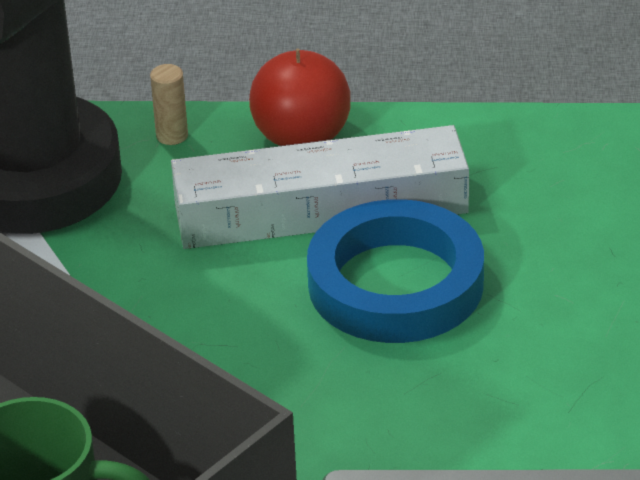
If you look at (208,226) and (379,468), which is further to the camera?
(208,226)

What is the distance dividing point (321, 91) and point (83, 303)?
0.308 metres

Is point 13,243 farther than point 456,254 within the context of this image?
No

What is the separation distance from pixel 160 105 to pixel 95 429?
0.942 ft

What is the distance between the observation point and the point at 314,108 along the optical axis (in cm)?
158.4

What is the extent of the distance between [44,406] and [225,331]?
0.617 ft

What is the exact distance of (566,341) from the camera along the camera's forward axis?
147.0cm

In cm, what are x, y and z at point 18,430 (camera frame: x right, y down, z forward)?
(-16.8, 10.6, 133.9)

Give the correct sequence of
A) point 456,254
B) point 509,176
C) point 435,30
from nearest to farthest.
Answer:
point 456,254, point 509,176, point 435,30

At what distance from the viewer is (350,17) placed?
3.005 m

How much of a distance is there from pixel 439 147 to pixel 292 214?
10.6 centimetres

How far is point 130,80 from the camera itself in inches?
114.88

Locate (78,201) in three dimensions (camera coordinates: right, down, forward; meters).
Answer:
(-0.156, -0.025, 1.558)

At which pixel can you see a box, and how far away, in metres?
(314, 184), 1.535 metres

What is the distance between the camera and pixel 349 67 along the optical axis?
115.11 inches

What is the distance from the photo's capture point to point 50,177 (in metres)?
1.553

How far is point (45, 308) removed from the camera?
1.376 m

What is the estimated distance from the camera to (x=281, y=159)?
61.26 inches
